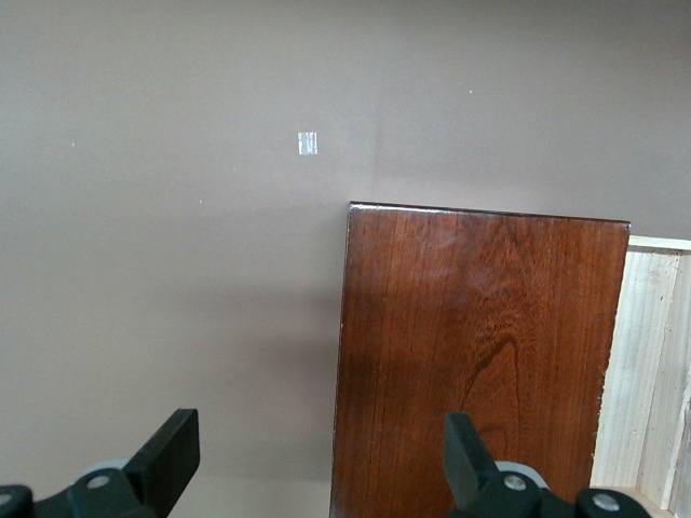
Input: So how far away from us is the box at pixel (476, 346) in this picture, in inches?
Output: Roughly 15.3 inches.
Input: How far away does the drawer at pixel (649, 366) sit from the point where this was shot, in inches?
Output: Roughly 19.5 inches.
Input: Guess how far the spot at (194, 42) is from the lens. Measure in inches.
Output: Roughly 21.5 inches.
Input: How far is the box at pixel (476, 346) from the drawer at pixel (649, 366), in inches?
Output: Roughly 10.4 inches.
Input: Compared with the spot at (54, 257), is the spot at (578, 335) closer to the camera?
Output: Yes.
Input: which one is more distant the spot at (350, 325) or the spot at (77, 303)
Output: The spot at (77, 303).
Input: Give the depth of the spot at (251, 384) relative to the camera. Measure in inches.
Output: Roughly 24.0 inches.
